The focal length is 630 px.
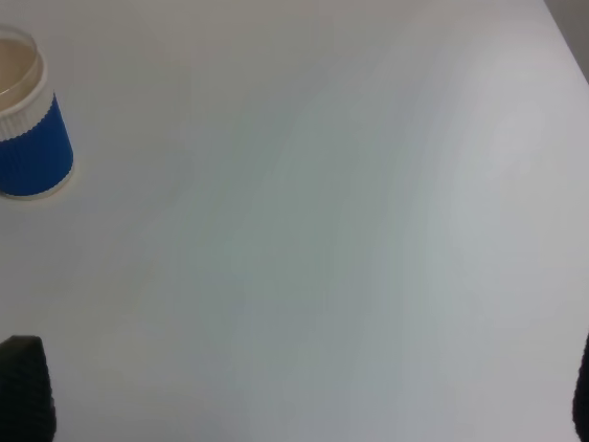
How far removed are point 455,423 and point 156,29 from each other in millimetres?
407

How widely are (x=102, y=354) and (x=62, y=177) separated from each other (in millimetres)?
141

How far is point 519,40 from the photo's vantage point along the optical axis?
0.538 metres

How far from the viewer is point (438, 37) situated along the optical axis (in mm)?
543

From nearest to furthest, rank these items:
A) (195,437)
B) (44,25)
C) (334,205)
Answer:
1. (195,437)
2. (334,205)
3. (44,25)

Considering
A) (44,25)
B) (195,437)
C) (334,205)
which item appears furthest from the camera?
(44,25)

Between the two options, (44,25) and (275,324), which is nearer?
(275,324)

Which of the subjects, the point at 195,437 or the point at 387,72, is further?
the point at 387,72

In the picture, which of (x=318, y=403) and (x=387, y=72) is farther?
(x=387, y=72)

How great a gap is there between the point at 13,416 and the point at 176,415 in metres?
0.256

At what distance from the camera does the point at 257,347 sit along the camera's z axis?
37.1 centimetres

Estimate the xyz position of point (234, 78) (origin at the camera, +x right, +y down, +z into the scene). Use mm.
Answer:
(-48, -116, 517)

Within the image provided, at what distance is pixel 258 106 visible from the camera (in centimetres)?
49.6

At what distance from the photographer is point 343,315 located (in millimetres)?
383

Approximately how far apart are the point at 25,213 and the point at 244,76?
19.9cm

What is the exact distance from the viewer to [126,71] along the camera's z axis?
1.717 ft

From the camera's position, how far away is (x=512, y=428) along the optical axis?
340 mm

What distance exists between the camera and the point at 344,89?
0.506m

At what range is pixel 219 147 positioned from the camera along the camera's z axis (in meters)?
0.471

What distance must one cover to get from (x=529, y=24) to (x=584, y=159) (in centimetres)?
15.6

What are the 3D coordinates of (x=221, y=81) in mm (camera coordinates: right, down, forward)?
(-59, -113, 515)

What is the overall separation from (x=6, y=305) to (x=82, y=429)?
10.0cm

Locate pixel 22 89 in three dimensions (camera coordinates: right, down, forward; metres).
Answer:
(-0.163, -0.078, 0.383)
